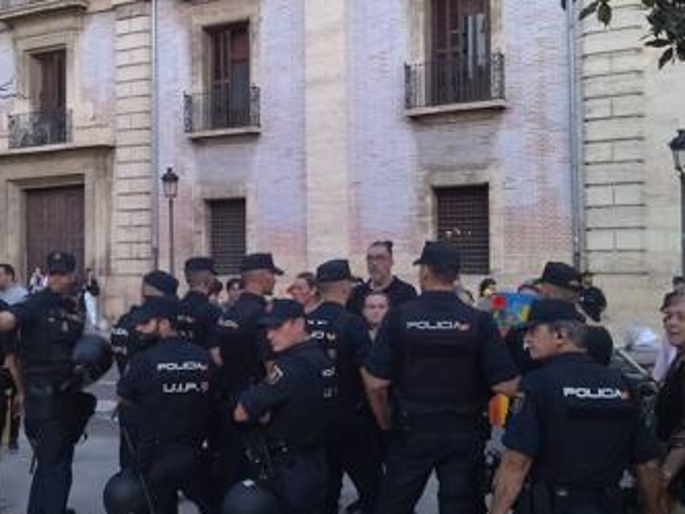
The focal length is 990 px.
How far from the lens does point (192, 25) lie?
2199 cm

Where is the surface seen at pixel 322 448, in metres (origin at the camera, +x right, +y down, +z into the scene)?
(-0.10, 0.96, 4.90)

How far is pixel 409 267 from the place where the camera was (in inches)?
772

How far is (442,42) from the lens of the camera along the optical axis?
19.9m

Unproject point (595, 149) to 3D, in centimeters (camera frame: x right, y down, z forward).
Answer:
(440, -186, 1774)

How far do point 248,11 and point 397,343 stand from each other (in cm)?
1765

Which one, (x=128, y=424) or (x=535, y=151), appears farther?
(x=535, y=151)

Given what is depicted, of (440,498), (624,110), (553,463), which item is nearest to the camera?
(553,463)

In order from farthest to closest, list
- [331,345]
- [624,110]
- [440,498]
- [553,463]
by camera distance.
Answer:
[624,110], [331,345], [440,498], [553,463]

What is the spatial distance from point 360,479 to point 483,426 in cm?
146

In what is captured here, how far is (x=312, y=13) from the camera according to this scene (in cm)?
2051

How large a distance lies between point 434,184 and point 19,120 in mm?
11156

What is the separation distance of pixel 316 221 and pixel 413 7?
4.62 meters

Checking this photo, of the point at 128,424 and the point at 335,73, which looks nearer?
the point at 128,424

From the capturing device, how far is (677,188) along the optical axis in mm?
17180

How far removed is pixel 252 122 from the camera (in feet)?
69.8

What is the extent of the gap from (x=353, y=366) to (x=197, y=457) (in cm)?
104

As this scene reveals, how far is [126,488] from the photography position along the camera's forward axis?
496 centimetres

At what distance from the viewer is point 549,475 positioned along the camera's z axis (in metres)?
3.98

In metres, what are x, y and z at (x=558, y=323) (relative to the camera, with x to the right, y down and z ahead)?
(0.90, 0.28, 4.19)

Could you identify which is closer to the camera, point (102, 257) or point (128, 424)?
point (128, 424)

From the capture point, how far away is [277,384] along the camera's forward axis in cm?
468

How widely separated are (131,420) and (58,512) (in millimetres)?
1246
